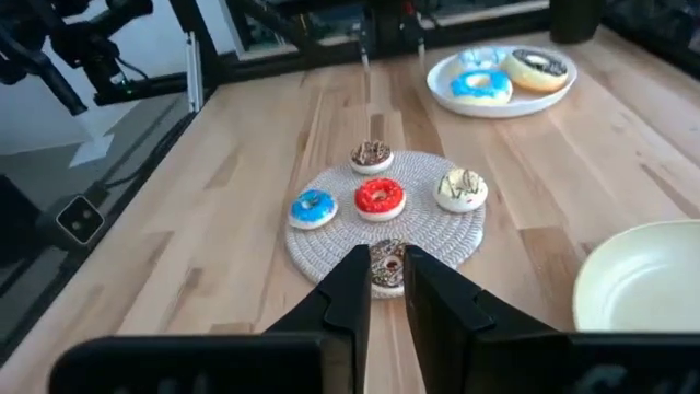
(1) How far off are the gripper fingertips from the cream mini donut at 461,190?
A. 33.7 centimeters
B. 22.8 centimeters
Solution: B. 22.8 centimeters
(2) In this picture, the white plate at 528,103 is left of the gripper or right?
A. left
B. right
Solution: B. right
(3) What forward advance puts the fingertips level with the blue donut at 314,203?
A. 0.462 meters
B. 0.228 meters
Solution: B. 0.228 meters
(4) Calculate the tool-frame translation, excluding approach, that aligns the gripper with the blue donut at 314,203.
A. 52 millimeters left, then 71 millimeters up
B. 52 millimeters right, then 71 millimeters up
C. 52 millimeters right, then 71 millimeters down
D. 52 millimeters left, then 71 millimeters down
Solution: D. 52 millimeters left, then 71 millimeters down
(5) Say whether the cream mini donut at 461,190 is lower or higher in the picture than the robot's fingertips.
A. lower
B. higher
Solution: B. higher
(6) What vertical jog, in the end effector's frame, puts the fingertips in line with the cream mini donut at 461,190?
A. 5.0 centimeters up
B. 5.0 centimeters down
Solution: B. 5.0 centimeters down
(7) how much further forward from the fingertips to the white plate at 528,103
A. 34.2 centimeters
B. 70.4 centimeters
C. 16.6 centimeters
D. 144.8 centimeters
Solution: A. 34.2 centimeters
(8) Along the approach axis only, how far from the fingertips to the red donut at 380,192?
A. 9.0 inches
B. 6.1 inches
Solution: A. 9.0 inches
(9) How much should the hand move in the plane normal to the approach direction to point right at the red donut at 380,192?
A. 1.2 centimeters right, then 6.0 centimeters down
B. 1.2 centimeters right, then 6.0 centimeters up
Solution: A. 1.2 centimeters right, then 6.0 centimeters down
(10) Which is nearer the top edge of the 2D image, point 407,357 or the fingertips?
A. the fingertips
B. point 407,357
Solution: A. the fingertips
